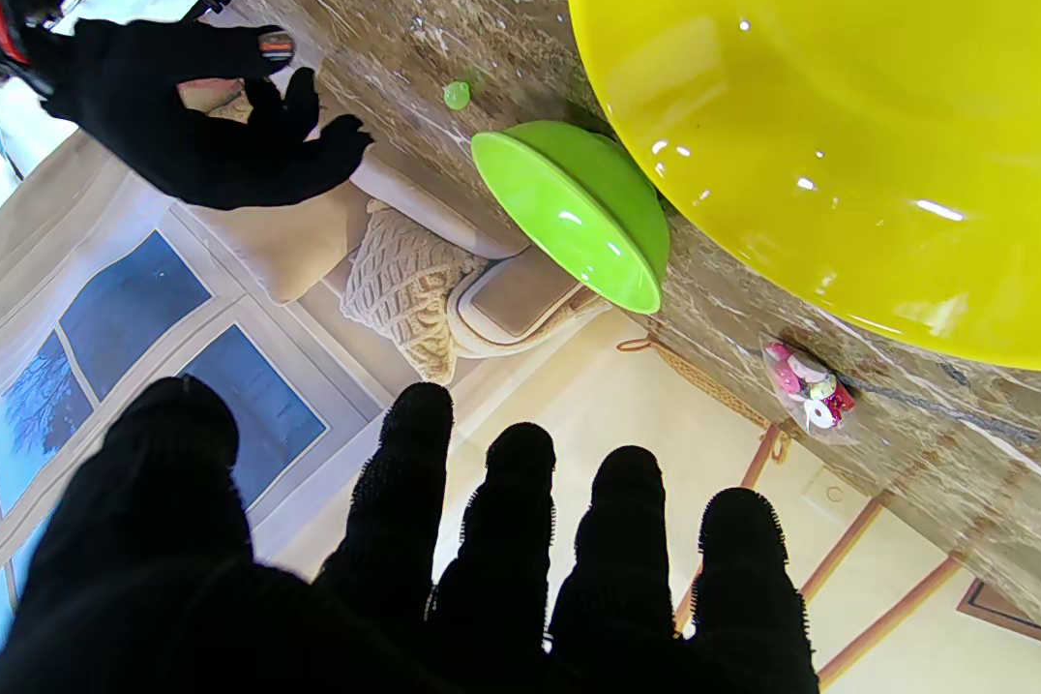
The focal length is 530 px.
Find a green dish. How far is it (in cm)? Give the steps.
Position in the image: (569, 184)
Endpoints: (510, 127), (662, 279)
Apparent size = √((662 - 510)² + (279 - 127)²) = 215 px
Physical size ≈ 11.0 cm
Depth = focal length × physical size / apparent size = 530 × 11.0 / 215 = 27.1 cm
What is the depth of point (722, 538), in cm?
10.4
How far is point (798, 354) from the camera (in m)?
0.32
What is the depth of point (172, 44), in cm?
23.4
